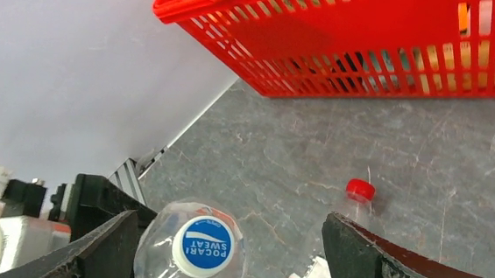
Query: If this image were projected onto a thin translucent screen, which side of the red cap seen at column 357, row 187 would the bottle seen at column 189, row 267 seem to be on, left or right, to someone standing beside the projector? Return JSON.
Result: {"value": "left"}
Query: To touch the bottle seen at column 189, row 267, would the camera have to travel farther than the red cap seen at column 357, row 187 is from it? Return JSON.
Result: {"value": "no"}
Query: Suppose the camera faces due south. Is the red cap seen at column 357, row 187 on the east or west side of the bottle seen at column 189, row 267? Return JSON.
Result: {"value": "west"}
